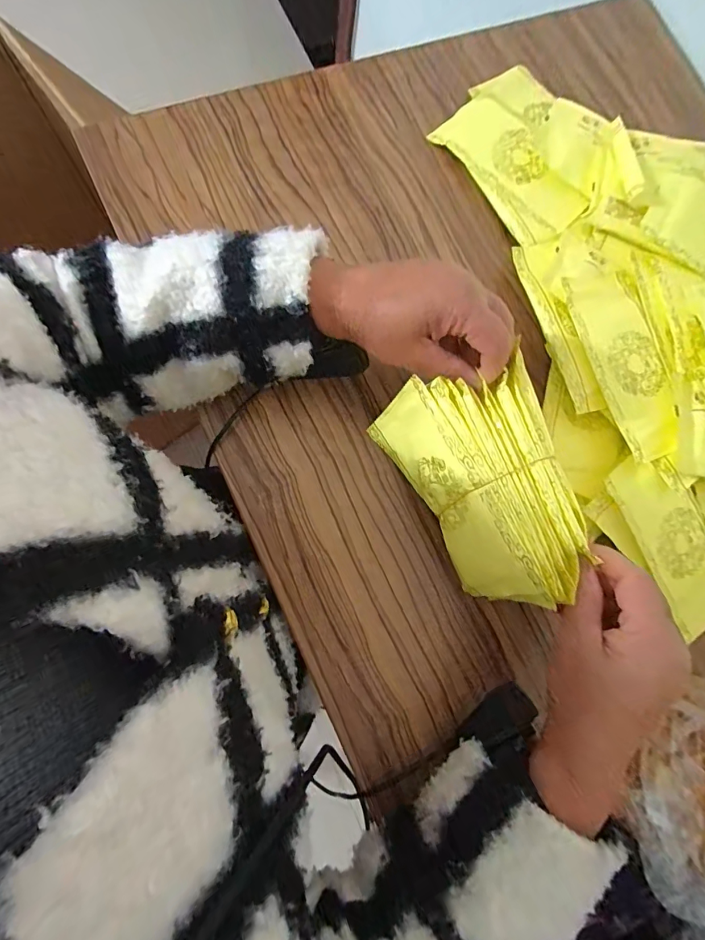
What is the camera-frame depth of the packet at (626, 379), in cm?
37.0
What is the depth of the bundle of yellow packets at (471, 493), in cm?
32.4
